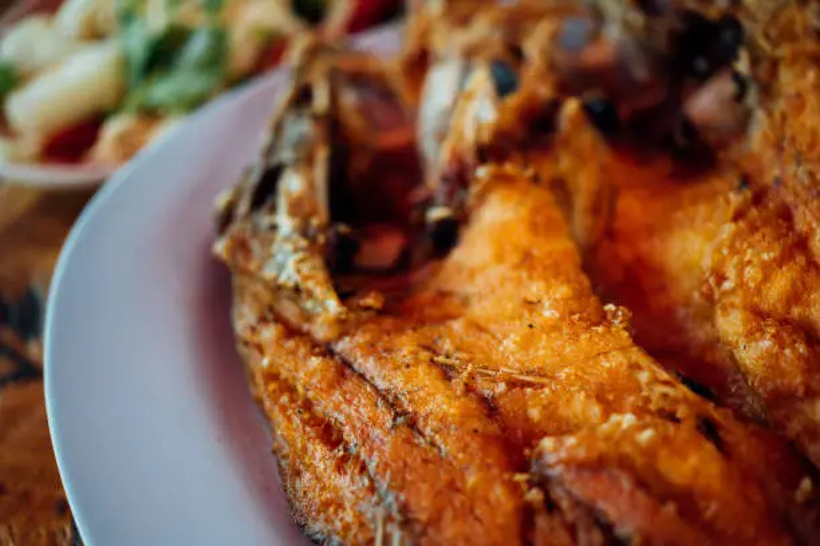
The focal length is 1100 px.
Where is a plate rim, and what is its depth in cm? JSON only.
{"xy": [75, 240], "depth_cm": 31.0}
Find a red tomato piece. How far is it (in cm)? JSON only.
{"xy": [73, 142], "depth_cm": 41.2}
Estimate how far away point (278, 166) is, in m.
0.311
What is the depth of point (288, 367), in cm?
27.0
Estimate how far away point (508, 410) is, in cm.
24.8
